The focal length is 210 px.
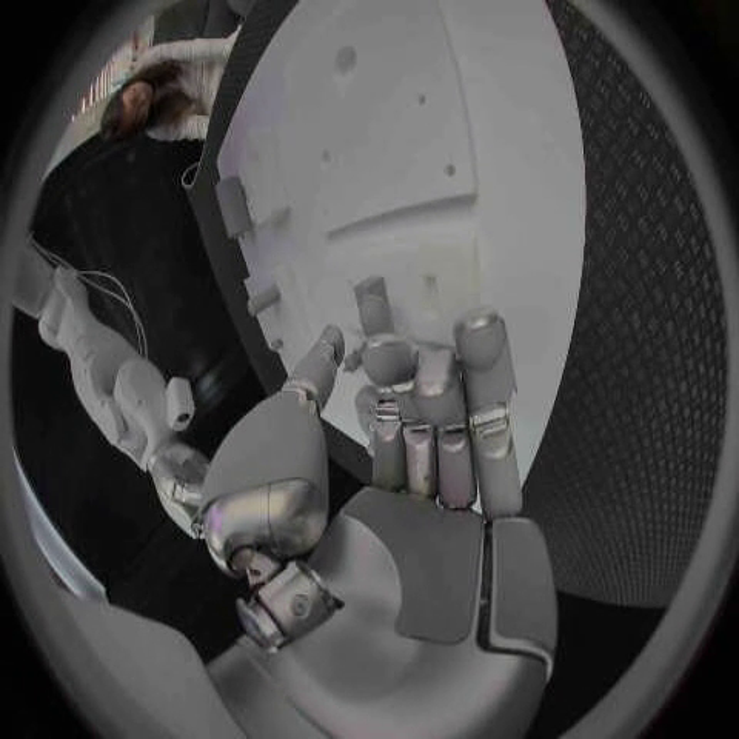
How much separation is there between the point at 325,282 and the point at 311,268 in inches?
0.83

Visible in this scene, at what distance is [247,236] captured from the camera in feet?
0.79

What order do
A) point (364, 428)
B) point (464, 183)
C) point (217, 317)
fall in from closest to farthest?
point (464, 183)
point (364, 428)
point (217, 317)

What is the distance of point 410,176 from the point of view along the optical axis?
87 mm

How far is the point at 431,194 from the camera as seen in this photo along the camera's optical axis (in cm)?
8.5

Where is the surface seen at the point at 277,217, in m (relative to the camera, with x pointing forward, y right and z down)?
(0.178, -0.096, -0.121)

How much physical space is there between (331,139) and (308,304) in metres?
0.13

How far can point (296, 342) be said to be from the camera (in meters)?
0.26

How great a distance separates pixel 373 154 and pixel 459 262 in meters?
0.07

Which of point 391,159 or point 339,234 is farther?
point 339,234

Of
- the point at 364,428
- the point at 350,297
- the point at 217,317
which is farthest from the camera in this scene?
the point at 217,317

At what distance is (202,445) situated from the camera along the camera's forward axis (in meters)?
1.03

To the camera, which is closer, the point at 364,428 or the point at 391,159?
the point at 391,159

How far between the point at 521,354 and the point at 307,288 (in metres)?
0.19

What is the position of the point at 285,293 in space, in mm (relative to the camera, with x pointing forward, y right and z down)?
(212, -95, -66)

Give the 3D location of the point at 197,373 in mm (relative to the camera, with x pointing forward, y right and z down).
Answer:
(1024, -1075, 23)

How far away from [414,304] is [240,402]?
57.19 inches

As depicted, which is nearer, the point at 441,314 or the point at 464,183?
the point at 464,183

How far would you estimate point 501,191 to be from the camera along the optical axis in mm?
72

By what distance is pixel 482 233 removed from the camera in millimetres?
87

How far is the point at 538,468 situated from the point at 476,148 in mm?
170

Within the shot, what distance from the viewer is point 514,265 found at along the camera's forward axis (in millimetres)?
84

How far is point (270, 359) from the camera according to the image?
0.45 meters
